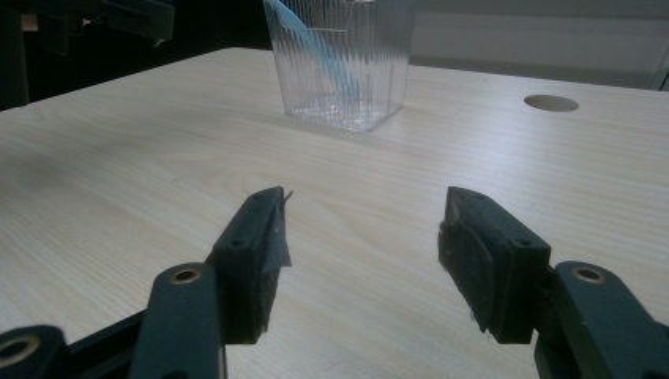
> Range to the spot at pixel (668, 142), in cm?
26.8
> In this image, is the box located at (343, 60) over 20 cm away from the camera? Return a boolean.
true
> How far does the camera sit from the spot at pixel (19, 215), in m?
0.226
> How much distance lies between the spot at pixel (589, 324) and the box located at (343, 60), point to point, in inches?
10.3
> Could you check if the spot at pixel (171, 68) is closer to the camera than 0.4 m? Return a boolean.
false
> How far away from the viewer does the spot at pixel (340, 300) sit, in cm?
16.1
